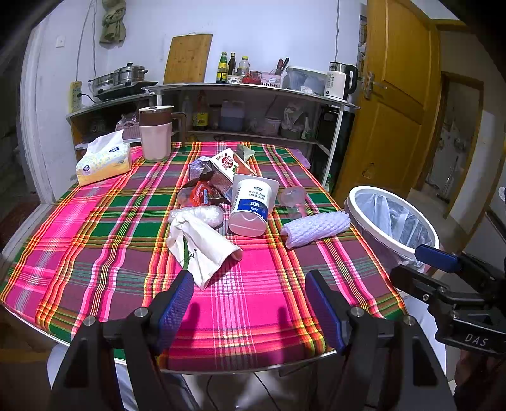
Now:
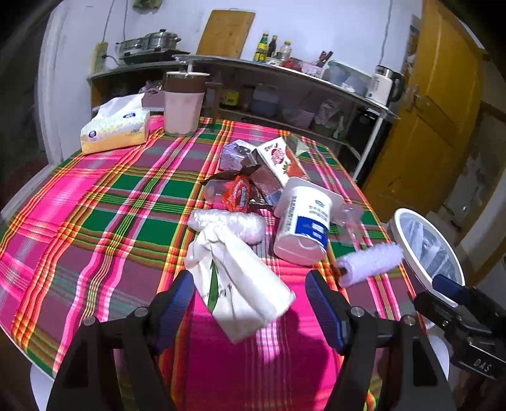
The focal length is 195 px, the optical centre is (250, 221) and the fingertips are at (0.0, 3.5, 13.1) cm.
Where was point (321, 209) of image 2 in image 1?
[259, 192]
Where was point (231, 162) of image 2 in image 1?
[197, 174]
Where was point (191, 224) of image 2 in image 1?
[170, 220]
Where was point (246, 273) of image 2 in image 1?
[202, 236]
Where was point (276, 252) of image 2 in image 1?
[232, 229]
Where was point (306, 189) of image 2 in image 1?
[248, 181]
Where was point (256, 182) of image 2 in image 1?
[215, 184]
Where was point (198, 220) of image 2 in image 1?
[174, 216]
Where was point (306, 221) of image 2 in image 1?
[246, 201]
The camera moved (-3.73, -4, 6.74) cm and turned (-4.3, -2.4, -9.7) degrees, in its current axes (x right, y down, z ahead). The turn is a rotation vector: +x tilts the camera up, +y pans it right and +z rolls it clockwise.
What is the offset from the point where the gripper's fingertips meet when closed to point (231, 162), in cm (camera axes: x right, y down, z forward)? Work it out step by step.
Same point in image 1: (197, 174)
Lens distortion: too large to triangulate
Depth by eye ≈ 26.5 cm
Right of the camera ≈ -2.7 cm
Down from the camera ≈ -8.2 cm
Offset = (right, down, depth) - fingertips = (-2.7, -8.2, 26.5) - (0.0, 3.5, 13.1) = (-2.7, -11.7, 13.4) cm
Is that point where the fingertips would close? no
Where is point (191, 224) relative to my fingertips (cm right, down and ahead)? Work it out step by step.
Same point in image 1: (170, 220)
Lens distortion: small
With the camera's turn undone = (170, 220) rotated by (4.3, 2.4, 9.7) degrees = (181, 193)
Disparity in y = 193 - 224 = -31 px
Pixels from centre = 193 - 221 = -28 px
Depth = (focal length * move down - pixels from centre * move ahead) / disparity = (195 * (-4) - (-28) * 6.74) / (-31) = (-780 - (-188.72)) / (-31) = -591.28 / (-31) = 19.1 cm
Right of the camera ≈ -6.0 cm
Down from the camera ≈ 0.4 cm
Offset = (right, down, depth) - fingertips = (-6.0, 0.4, 19.1) - (0.0, 3.5, 13.1) = (-6.0, -3.1, 6.0) cm
Is that point where the fingertips would close? no
